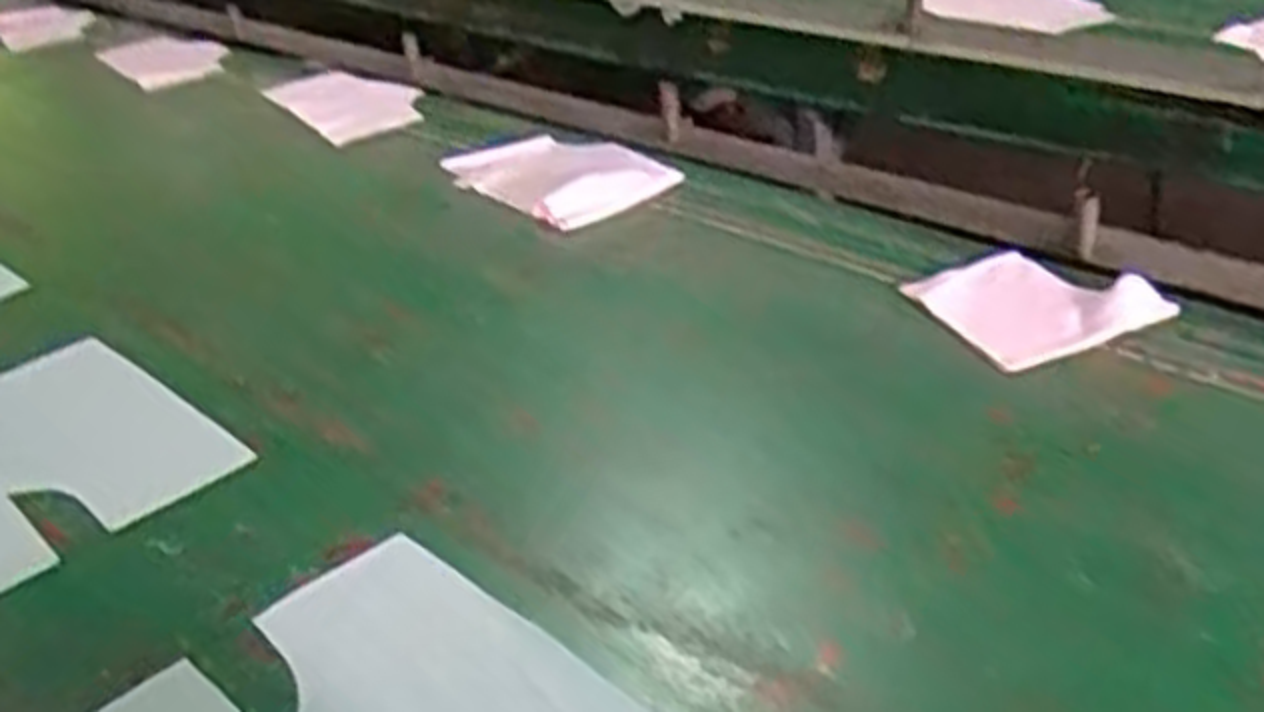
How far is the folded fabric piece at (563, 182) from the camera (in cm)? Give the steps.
Endpoints: (440, 160), (672, 188)
Real size ≈ 26.4 cm
Size in pixels = sqrt((672 - 440)^2 + (188 - 160)^2) = 234 px
Focal length ≈ 1340 px
Distance = focal length * real size / size in pixels = 1340 * 26.4 / 234 = 151.2 cm
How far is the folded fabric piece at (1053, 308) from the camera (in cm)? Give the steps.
Endpoints: (899, 287), (1180, 312)
Real size ≈ 23.2 cm
Size in pixels = sqrt((1180 - 899)^2 + (312 - 287)^2) = 282 px
Distance = focal length * real size / size in pixels = 1340 * 23.2 / 282 = 110.2 cm
